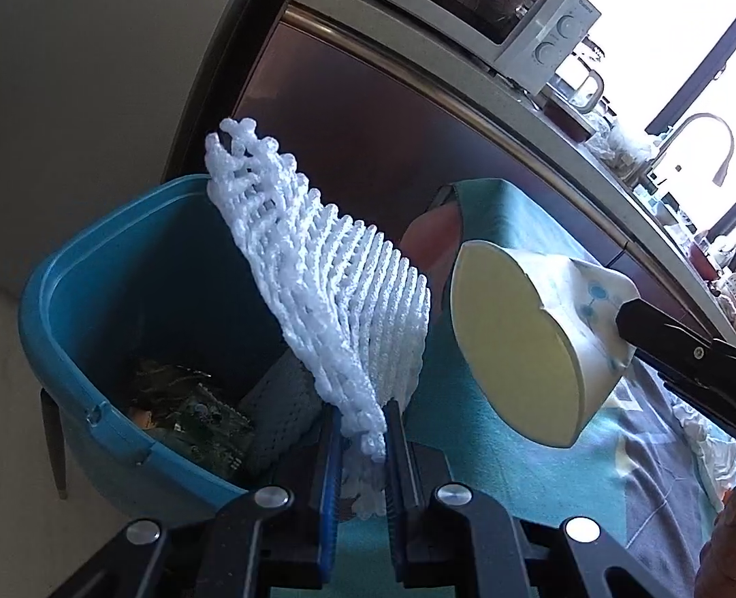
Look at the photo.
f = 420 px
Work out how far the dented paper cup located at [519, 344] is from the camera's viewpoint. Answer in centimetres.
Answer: Approx. 14.5 cm.
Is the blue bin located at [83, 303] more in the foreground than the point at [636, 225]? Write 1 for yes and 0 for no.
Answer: 1
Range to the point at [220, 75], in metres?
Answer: Approx. 0.508 m.
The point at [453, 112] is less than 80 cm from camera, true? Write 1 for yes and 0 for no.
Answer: 1
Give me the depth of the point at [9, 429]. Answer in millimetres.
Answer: Approx. 551 mm.
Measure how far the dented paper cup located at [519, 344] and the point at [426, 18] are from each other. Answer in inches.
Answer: Approx. 26.9 in.
